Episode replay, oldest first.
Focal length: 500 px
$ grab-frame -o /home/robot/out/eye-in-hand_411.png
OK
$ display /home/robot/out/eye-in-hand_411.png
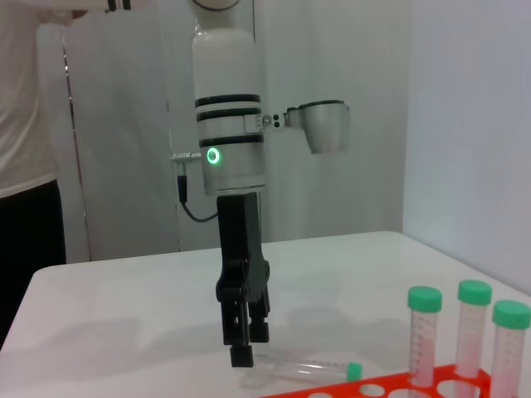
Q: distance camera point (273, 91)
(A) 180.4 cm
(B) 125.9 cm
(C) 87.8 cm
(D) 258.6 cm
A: (A) 180.4 cm
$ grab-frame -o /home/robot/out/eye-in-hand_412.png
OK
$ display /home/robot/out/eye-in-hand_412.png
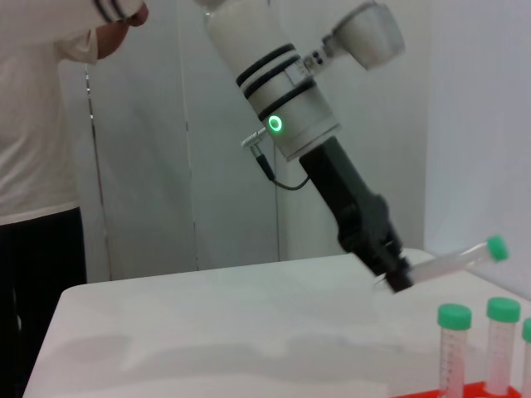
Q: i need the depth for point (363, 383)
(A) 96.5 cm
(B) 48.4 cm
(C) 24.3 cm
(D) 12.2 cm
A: (B) 48.4 cm
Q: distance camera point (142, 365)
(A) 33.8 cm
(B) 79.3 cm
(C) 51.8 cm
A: (C) 51.8 cm
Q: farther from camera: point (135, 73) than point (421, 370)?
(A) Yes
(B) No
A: (A) Yes
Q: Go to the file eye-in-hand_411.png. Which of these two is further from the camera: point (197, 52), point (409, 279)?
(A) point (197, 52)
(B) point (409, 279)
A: (B) point (409, 279)
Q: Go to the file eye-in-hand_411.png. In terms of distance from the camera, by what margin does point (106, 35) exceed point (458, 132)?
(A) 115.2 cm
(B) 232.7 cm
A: (A) 115.2 cm
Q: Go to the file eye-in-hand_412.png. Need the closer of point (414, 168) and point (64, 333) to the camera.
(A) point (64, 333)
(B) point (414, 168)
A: (A) point (64, 333)
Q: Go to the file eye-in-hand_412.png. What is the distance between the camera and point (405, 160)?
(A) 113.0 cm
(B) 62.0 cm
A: (A) 113.0 cm
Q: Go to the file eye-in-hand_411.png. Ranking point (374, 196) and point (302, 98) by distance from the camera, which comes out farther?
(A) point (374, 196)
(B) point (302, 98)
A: (B) point (302, 98)
